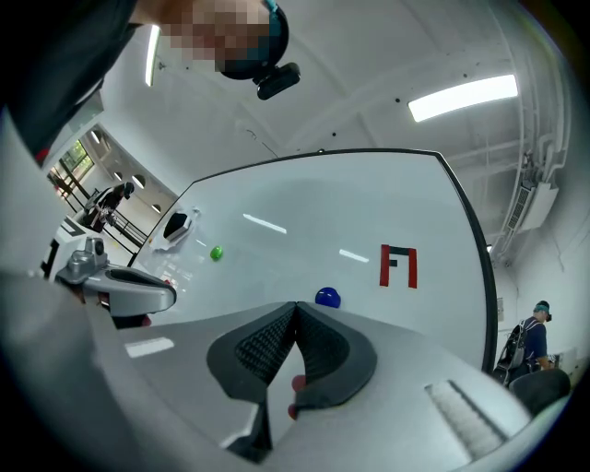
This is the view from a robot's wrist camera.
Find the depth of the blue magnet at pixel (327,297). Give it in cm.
Approx. 15.2 cm
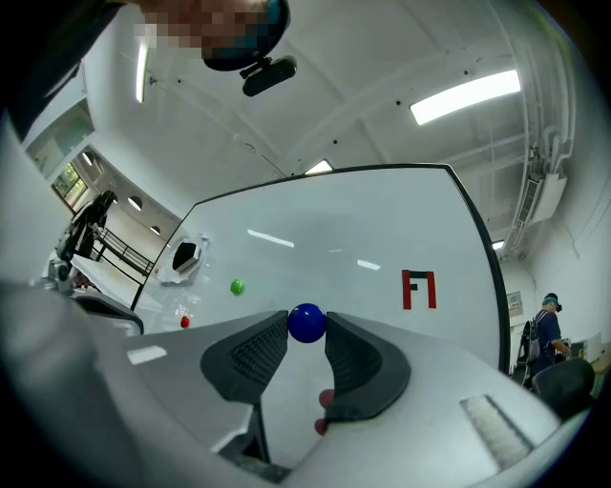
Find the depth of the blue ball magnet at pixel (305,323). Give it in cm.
Approx. 10.2 cm
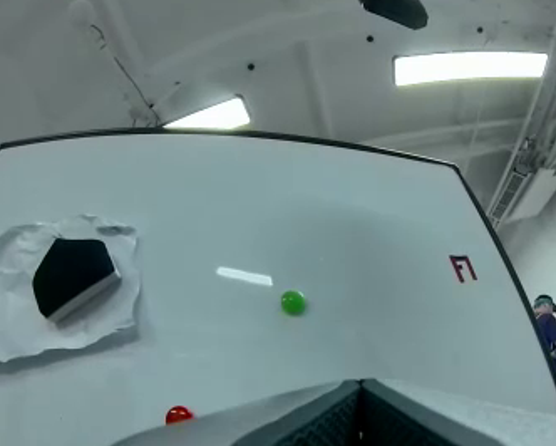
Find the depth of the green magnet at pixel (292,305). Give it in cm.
Approx. 30.9 cm
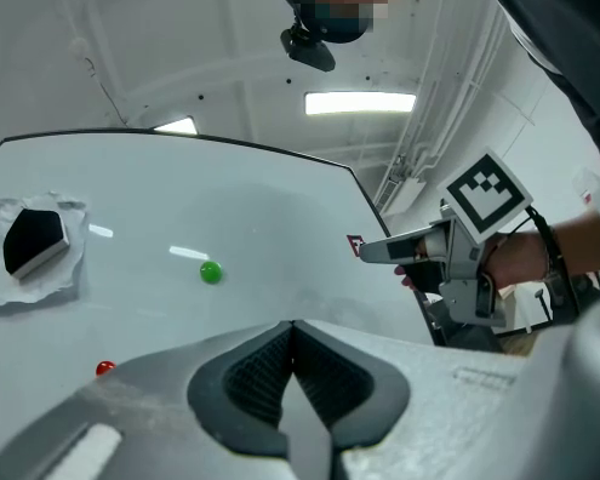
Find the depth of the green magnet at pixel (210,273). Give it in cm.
Approx. 23.7 cm
